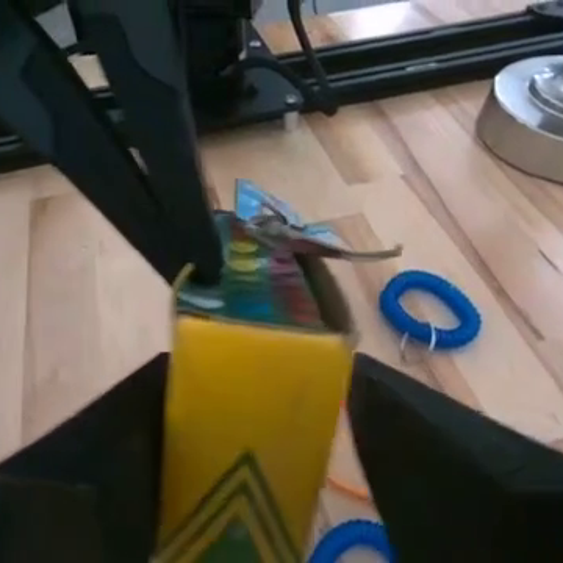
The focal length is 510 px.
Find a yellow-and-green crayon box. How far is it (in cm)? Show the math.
Pixel: (260, 374)
Endpoints: (167, 385), (340, 401)
Size in the image = sqrt((340 - 167)^2 + (401 - 385)^2) = 174 px
Physical size ≈ 2.8 cm
Distance from the camera = focal length * physical size / size in the image = 510 * 2.8 / 174 = 8.2 cm
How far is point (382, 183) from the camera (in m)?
0.368
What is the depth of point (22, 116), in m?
0.090
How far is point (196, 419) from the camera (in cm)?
8.2
